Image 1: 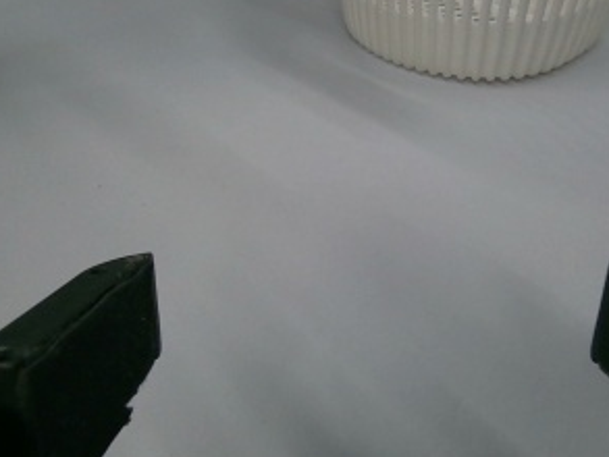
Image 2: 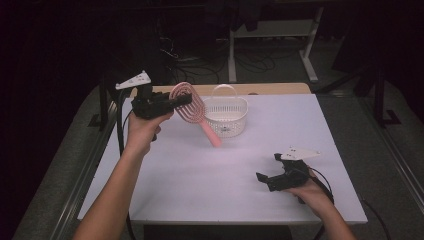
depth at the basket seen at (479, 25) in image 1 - 203 millimeters
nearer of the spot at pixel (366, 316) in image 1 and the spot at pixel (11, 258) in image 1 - the spot at pixel (366, 316) in image 1
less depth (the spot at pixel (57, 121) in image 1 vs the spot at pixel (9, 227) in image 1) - the spot at pixel (9, 227) in image 1
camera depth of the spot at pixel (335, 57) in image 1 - 263 millimeters
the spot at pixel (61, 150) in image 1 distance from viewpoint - 243 millimeters
